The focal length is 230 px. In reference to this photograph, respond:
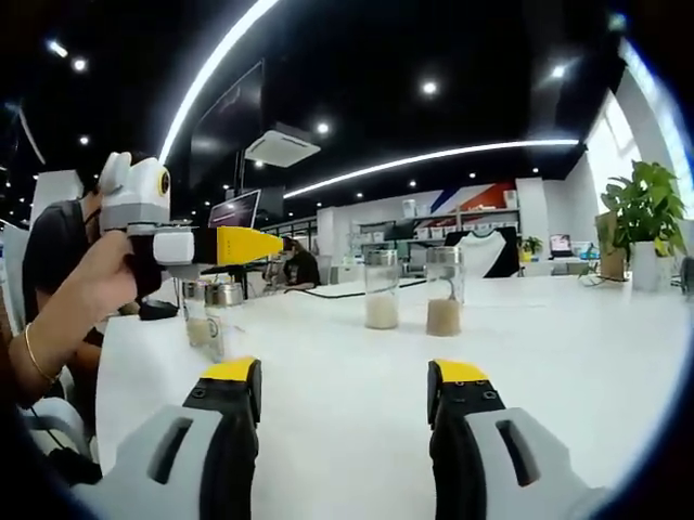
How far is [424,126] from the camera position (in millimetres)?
3032

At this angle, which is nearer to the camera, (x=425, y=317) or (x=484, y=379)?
(x=484, y=379)

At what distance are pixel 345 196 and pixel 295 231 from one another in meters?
1.721

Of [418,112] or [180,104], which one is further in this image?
[418,112]

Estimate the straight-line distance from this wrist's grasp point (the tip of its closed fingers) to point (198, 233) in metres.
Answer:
0.137

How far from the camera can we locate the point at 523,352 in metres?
0.183

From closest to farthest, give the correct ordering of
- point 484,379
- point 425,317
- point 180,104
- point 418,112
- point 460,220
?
1. point 484,379
2. point 425,317
3. point 180,104
4. point 418,112
5. point 460,220

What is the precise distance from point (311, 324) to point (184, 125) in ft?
11.724

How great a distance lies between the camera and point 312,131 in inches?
125.17

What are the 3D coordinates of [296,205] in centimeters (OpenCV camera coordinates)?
(-131.4, -149.8, 607.2)

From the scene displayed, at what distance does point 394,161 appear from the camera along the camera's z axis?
384.6 cm

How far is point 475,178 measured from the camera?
451.3cm

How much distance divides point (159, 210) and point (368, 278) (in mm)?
298

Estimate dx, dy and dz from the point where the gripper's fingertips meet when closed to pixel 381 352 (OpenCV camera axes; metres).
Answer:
(0.033, 0.056, 0.128)

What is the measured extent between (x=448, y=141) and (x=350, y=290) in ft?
12.798

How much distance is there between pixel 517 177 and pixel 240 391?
18.791 feet

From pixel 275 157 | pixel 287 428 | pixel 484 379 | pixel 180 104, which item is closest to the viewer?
pixel 484 379

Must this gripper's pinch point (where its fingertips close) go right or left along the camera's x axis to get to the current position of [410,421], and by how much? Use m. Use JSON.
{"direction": "right", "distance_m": 0.034}

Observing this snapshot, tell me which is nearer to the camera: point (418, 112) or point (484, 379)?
point (484, 379)

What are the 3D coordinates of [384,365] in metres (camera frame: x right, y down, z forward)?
(0.042, 0.112, 0.219)

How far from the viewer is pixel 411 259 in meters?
5.086

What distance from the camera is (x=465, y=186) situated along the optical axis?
4.700 meters

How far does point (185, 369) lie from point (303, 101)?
10.305 feet

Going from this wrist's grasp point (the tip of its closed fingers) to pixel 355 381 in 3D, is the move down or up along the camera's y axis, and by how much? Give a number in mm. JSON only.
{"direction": "down", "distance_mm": 57}

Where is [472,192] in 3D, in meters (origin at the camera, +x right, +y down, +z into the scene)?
(3.001, -1.584, 4.596)

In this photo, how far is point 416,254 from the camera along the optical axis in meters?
5.048

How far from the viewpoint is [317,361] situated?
0.237 m
